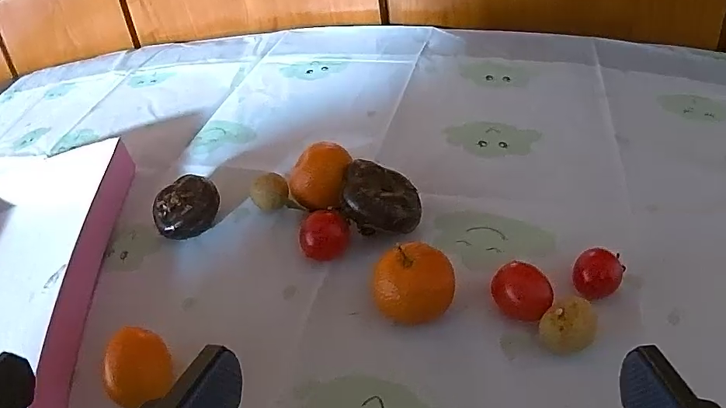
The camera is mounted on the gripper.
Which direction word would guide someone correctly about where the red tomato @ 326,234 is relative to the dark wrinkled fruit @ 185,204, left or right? right
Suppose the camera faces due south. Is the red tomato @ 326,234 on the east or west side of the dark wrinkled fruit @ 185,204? west
